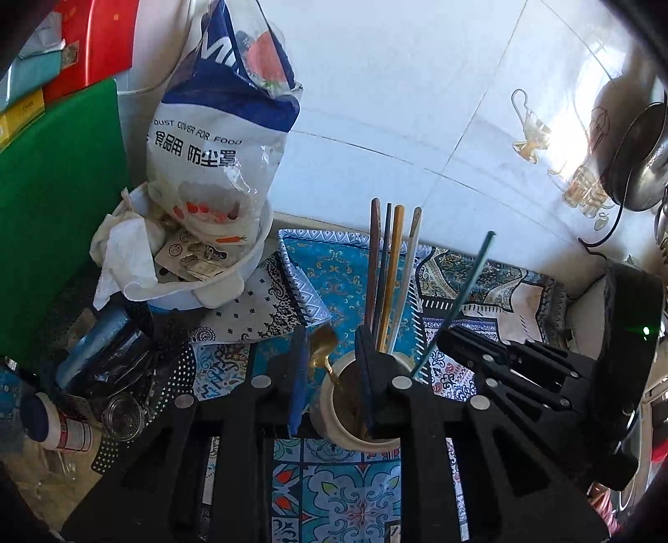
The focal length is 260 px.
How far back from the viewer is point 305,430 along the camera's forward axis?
0.770 feet

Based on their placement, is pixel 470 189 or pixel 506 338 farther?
pixel 506 338

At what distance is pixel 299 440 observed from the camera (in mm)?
226

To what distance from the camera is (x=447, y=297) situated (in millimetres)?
407

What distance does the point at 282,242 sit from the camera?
32.2 centimetres

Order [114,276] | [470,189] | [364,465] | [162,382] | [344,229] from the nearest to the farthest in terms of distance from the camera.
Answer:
[114,276] → [162,382] → [364,465] → [470,189] → [344,229]

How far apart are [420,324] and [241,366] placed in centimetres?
25.3

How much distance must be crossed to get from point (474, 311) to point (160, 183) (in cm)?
48.8

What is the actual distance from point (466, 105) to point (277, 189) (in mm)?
264

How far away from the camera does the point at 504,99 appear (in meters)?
0.20

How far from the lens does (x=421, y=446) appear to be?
5.1 cm

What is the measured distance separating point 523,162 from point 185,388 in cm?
47.5

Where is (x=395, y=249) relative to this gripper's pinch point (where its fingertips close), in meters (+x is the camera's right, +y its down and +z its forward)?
(0.044, -0.049, 0.051)

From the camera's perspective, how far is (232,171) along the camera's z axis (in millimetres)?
184

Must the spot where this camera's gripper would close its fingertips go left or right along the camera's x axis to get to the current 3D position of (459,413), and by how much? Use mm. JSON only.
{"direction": "right", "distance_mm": 39}

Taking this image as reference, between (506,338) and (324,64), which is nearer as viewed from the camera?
(324,64)

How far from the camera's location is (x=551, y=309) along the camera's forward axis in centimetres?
42.2

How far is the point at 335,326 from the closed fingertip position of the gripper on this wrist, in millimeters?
197

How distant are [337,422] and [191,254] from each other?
21.4 cm

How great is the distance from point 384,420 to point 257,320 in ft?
0.81

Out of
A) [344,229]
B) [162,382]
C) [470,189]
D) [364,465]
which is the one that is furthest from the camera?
[344,229]

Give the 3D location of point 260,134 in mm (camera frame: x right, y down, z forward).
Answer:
(-56, -101, 168)

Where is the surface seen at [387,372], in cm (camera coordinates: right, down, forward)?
(1.9, 3.7, 8.6)

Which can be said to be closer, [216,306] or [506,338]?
[216,306]

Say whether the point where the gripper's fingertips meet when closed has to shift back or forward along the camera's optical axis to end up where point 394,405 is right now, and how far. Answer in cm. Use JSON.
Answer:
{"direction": "back", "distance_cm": 5.9}

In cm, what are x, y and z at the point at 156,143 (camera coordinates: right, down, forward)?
(-16.1, -11.4, 17.0)

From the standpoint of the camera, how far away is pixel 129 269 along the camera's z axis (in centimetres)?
17.1
